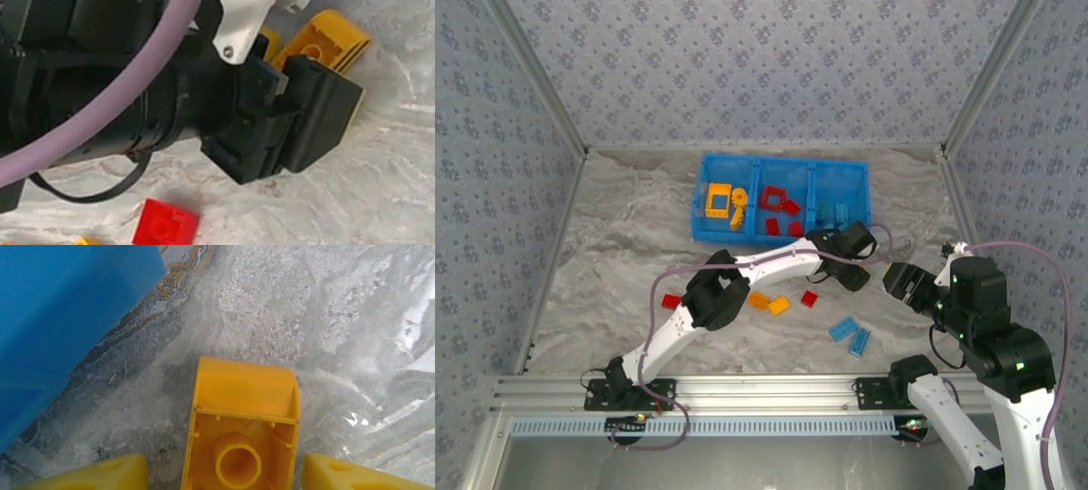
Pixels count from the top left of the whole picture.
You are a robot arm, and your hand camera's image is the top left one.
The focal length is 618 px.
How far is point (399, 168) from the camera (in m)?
0.35
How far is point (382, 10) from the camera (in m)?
0.38
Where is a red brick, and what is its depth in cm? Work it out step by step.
Location: (166, 227)
Edge pixels: (139, 221), (195, 239)
Span in the image = sqrt((195 - 139)**2 + (239 - 221)**2) = 59 px
True span ~ 3.8 cm
Distance from the camera = focal length * true span / span in the image = 618 * 3.8 / 59 = 39.8 cm
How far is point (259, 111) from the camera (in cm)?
29.6
